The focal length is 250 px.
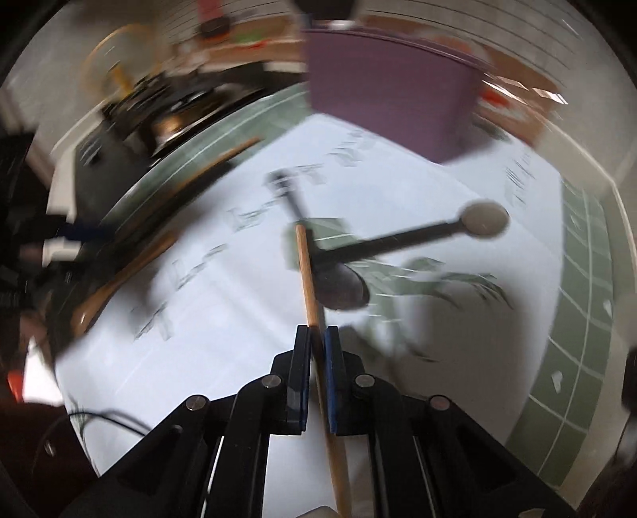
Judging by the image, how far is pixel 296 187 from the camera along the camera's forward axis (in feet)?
0.629

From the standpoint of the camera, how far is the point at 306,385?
0.080 metres

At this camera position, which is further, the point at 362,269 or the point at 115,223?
the point at 115,223

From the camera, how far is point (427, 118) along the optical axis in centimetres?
16.6

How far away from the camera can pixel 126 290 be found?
15.9cm

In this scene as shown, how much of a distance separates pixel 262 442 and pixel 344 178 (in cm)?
18.8

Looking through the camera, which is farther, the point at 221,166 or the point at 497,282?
the point at 221,166

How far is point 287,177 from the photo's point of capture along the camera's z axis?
198 millimetres

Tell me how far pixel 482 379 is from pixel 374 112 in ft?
0.794

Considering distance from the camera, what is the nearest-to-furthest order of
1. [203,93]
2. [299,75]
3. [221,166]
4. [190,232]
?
[190,232], [221,166], [203,93], [299,75]

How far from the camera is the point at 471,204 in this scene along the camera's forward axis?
174 millimetres

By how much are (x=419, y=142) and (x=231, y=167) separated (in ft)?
0.590

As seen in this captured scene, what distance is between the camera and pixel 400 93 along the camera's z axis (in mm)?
163

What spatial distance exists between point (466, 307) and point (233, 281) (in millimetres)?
155

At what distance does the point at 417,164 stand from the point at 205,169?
20.3 centimetres

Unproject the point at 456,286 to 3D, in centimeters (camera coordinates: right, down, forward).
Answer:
(9.2, 1.0, 14.4)

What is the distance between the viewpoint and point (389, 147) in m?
0.209

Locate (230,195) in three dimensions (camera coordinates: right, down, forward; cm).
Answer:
(-7.4, -6.4, 19.4)

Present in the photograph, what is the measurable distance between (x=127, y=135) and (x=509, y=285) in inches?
22.71

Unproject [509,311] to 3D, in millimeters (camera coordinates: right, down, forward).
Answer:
(135, 28, 131)

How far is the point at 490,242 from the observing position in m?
0.157

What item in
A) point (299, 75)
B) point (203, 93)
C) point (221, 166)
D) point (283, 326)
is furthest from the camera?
point (299, 75)
